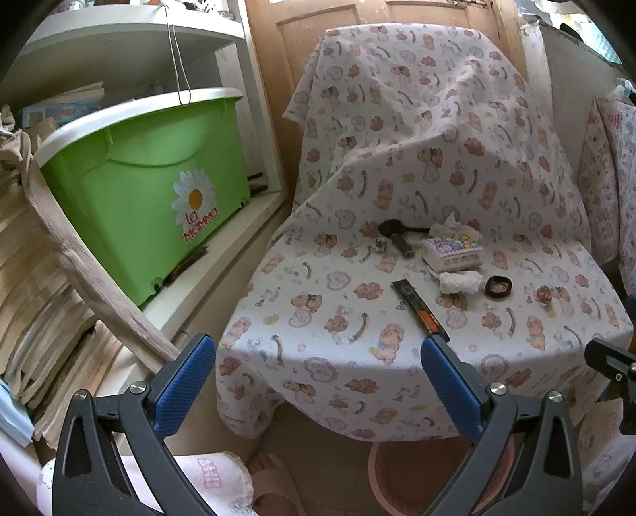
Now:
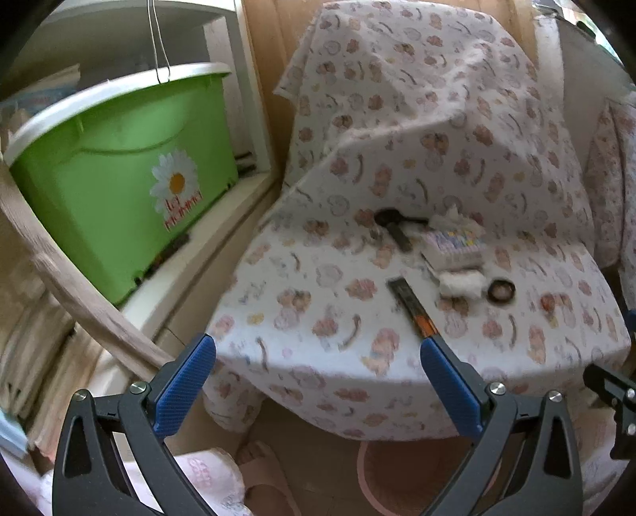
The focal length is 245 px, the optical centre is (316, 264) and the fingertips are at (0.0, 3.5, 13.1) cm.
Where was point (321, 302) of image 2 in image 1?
[332, 303]
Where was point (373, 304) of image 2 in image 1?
[379, 303]
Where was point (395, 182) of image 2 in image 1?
[397, 196]
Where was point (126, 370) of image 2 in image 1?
[144, 368]
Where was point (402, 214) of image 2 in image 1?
[404, 225]
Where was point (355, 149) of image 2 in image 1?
[359, 166]
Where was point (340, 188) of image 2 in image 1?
[346, 203]
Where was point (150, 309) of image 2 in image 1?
[169, 313]
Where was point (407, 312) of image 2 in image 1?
[410, 309]
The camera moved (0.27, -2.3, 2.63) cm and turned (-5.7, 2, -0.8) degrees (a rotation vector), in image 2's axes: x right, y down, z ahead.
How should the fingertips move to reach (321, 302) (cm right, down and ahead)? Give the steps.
In image 1: (332, 303)
Lens distortion: small
Without the rotation = (332, 303) rotated by (5.7, -2, 0.8) degrees = (323, 278)
Disparity in y = 278 - 302 = -24 px
Pixels from centre = 278 - 264 = 14 px
Depth = (focal length · move down - pixels from centre · move ahead) / disparity = (245 · (-2.3) - 14 · 2.63) / (-24) = (-563.5 - 36.82) / (-24) = -600.32 / (-24) = 25.0 cm
Right of the camera = (x - centre x) · depth / focal length = (321 - 316) · 25.0 / 245 = 0.5 cm
Down from the camera = (y - centre y) · depth / focal length = (302 - 264) · 25.0 / 245 = 3.9 cm
From the fingertips = (right, down, depth) - fingertips = (0.5, 3.9, 25.0) - (0.0, 3.5, 13.1) = (0.5, 0.4, 11.9) cm
If I closed now, would that point be between the fingertips? no
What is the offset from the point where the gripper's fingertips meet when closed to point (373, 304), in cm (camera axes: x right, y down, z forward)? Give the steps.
In image 1: (379, 303)
Lens distortion: small
Without the rotation = (379, 303) rotated by (5.7, -2, 0.8) degrees = (369, 279)
Disparity in y = 279 - 304 = -25 px
Pixels from centre = 279 - 264 = 15 px
Depth = (focal length · move down - pixels from centre · move ahead) / disparity = (245 · (-2.3) - 15 · 2.63) / (-25) = (-563.5 - 39.45) / (-25) = -602.95 / (-25) = 24.1 cm
Right of the camera ≈ 5.8 cm
Down from the camera ≈ 4.0 cm
From the fingertips = (right, down, depth) - fingertips = (5.8, 4.0, 24.1) - (0.0, 3.5, 13.1) = (5.8, 0.5, 11.0) cm
If I closed now, would that point be between the fingertips? no
